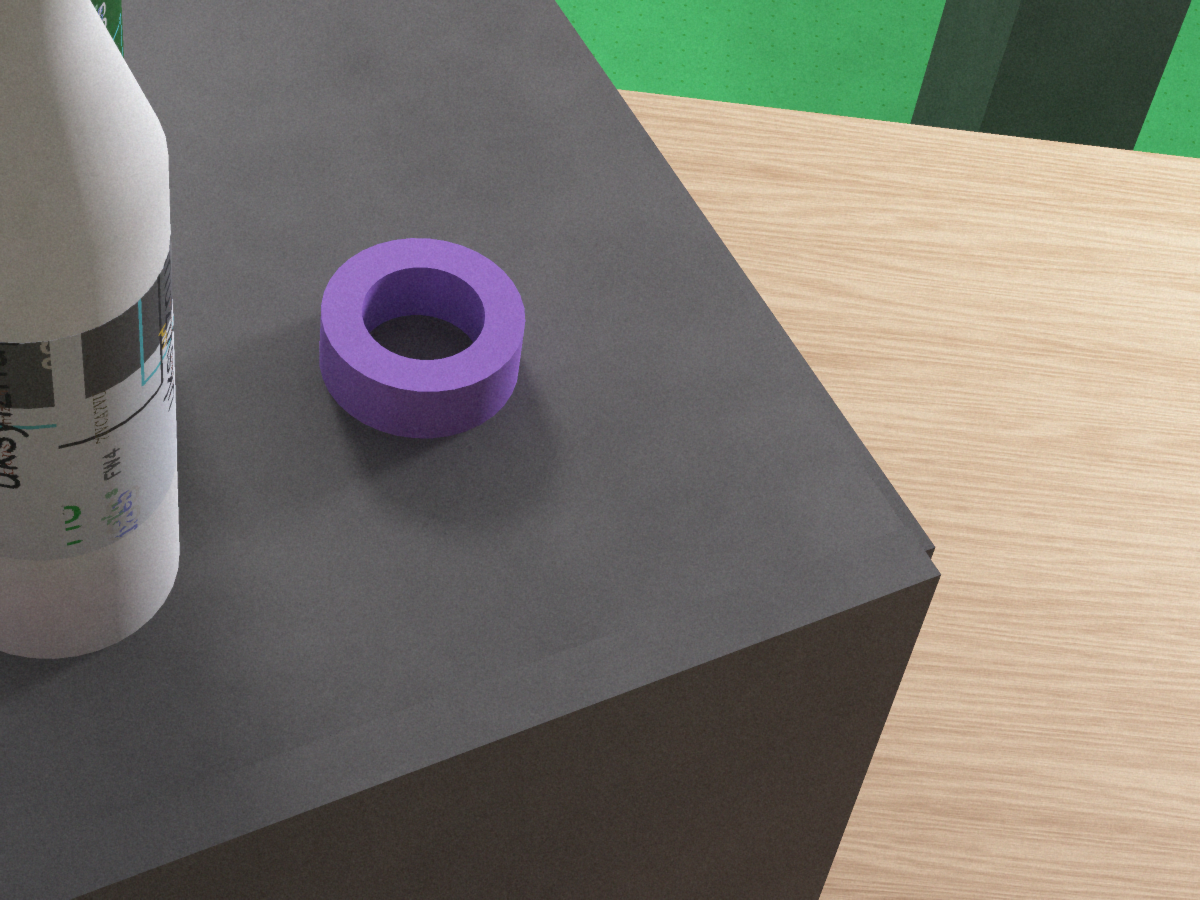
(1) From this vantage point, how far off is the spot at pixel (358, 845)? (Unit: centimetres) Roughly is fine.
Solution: 60 cm.
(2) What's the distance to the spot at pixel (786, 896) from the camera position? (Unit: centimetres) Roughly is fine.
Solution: 76 cm.
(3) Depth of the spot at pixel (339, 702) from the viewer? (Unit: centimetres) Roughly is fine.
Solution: 60 cm.
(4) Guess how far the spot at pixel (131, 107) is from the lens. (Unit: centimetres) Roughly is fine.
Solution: 50 cm.
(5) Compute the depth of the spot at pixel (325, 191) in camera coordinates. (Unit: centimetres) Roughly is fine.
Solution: 70 cm.
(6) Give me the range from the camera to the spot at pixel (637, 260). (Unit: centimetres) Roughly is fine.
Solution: 70 cm.
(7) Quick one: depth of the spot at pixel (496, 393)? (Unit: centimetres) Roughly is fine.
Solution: 65 cm.
